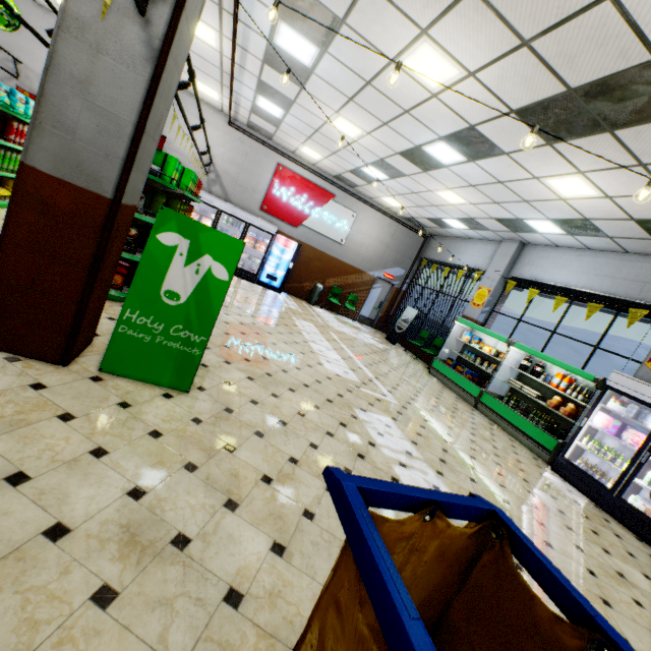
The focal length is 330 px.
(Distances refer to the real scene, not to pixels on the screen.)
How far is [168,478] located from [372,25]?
5890 millimetres

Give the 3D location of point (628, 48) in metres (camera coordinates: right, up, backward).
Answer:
(3.03, 2.77, -3.25)

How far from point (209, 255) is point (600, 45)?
456 centimetres

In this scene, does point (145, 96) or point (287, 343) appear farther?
point (287, 343)

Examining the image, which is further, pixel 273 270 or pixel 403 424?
pixel 273 270

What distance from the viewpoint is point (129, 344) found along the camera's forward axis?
318 centimetres

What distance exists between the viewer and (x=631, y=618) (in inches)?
123

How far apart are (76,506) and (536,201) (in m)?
8.99

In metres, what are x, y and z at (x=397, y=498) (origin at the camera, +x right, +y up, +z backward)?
(0.24, -0.58, -1.08)

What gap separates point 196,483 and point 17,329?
6.75ft

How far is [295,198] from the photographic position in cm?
1271

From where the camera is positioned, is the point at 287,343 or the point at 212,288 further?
the point at 287,343

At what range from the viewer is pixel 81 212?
265 cm

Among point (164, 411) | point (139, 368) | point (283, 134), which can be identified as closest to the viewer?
point (164, 411)

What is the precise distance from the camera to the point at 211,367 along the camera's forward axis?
4.23m

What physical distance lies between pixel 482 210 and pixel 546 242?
2.13 metres

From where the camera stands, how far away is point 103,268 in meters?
2.93

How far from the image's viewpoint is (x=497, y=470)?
17.2ft

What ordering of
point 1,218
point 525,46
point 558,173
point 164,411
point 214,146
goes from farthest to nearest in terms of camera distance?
point 214,146
point 1,218
point 558,173
point 525,46
point 164,411

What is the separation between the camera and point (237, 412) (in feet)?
11.5

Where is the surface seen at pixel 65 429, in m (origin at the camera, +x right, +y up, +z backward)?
(-1.85, -0.74, -2.32)

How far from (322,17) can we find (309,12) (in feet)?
0.71

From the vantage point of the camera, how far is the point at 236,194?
12.1 metres
